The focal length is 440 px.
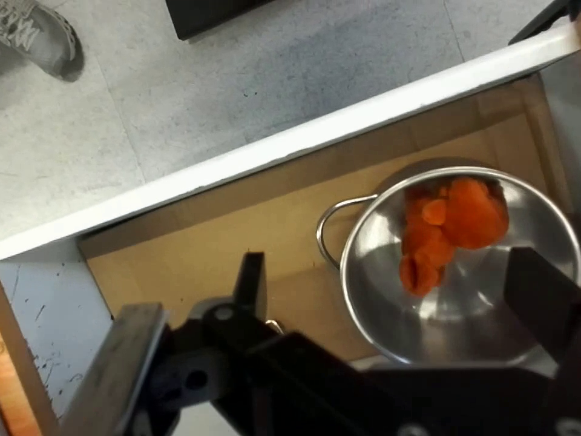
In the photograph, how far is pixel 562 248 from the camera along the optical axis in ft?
0.722

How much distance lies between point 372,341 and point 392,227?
0.224 ft

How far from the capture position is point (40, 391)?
27.7 centimetres

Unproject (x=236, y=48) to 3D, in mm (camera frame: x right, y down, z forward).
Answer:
(-93, -294, 776)

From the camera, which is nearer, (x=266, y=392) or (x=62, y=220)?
(x=266, y=392)

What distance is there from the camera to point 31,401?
27.0 centimetres

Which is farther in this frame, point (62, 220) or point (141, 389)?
point (62, 220)

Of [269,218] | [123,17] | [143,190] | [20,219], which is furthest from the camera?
[20,219]

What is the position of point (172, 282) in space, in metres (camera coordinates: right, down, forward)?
(-0.087, 0.048, 0.333)

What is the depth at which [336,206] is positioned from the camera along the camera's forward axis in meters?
0.291

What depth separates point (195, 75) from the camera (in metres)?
0.804

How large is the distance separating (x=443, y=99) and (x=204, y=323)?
153 mm

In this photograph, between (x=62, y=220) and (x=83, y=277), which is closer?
(x=62, y=220)

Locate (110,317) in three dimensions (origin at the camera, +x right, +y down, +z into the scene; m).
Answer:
(-0.137, 0.076, 0.348)

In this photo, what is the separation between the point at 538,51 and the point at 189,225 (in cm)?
23.6

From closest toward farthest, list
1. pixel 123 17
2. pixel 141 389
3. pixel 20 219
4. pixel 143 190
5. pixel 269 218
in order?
pixel 141 389 < pixel 143 190 < pixel 269 218 < pixel 123 17 < pixel 20 219

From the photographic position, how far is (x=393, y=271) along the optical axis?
10.69 inches

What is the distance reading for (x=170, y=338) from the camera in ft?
0.358

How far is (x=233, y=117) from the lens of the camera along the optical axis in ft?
2.631

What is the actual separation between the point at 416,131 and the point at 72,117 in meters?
0.806

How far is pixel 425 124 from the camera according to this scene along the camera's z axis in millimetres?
264

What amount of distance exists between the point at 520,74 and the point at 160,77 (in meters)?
0.728

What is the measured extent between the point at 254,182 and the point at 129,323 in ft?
0.653
